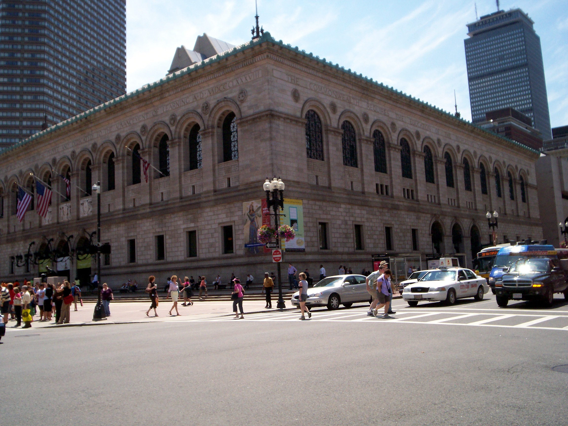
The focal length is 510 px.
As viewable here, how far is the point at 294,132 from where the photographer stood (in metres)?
37.6

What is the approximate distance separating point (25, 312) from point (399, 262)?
23.3 metres

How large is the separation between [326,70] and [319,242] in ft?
45.5

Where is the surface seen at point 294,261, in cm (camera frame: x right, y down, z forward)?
(75, 339, 3581)

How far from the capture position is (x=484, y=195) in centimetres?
6009

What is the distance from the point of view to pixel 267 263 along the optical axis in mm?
35094

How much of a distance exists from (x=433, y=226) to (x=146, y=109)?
1159 inches

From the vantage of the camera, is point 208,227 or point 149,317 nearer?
point 149,317

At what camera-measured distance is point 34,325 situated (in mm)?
23578

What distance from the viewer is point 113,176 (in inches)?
1912

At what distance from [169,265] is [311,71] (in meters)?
19.0

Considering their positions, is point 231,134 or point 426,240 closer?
point 231,134

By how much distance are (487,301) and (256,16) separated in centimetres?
2751

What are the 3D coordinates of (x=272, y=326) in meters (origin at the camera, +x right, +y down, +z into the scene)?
(-0.37, 3.54, 16.02)

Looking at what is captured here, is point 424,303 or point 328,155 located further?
point 328,155

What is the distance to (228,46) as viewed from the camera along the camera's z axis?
54.9 metres

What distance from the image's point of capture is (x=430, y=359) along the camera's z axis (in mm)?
9031

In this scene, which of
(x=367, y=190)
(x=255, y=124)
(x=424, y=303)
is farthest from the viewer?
(x=367, y=190)

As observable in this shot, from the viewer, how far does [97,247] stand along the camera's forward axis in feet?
81.3

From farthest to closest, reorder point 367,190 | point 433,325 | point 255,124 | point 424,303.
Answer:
point 367,190, point 255,124, point 424,303, point 433,325

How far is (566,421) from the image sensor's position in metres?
5.65

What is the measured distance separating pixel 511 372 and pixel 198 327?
37.5ft

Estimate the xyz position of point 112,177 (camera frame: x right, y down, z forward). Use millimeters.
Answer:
(-16175, -3389, 48594)
